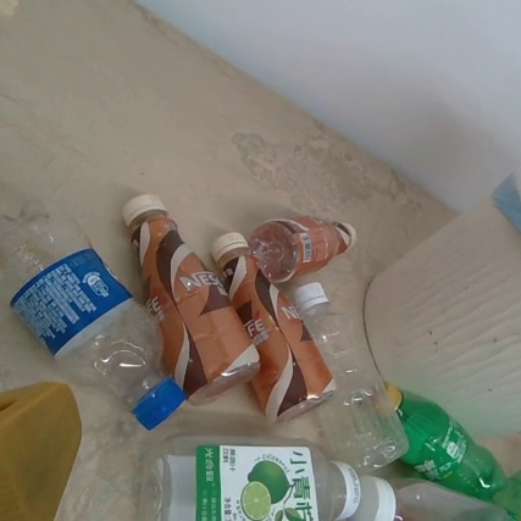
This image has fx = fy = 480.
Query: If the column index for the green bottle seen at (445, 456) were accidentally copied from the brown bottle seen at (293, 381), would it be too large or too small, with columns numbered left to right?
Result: too small
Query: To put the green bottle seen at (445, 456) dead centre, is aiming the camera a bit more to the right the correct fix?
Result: yes
